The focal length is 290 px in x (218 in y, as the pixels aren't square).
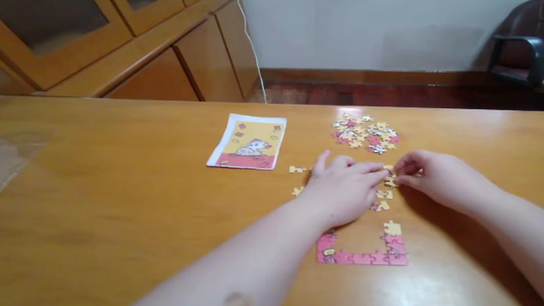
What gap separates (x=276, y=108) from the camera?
0.569 meters

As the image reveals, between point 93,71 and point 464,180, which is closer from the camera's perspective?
point 464,180

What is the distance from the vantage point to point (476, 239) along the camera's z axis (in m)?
0.325

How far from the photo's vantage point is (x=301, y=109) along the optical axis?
55.4cm

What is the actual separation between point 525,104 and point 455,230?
178.1 centimetres

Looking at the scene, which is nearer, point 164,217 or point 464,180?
point 464,180

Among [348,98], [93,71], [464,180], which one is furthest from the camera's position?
[348,98]

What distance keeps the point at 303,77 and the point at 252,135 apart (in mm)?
1479

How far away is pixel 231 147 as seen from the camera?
0.500 meters

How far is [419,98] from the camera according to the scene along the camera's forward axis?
1698 mm

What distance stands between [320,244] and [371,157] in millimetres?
187

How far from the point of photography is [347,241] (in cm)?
35.0

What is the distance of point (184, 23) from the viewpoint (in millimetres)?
1065

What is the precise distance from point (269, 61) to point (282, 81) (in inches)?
8.06

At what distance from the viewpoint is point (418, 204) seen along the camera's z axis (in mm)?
372

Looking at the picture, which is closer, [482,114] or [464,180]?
[464,180]

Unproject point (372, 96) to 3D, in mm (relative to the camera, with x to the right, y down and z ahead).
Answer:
(657, -494, 1760)

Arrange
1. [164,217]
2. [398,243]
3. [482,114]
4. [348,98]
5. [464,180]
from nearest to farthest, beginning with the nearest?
1. [464,180]
2. [398,243]
3. [164,217]
4. [482,114]
5. [348,98]

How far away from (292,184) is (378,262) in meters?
0.167

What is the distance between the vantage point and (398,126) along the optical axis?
48.8cm

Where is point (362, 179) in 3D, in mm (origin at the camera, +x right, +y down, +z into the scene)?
(115, 44, 353)

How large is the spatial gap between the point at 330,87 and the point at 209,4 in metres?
0.956

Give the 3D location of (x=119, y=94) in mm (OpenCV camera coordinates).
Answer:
(-418, -222, 826)
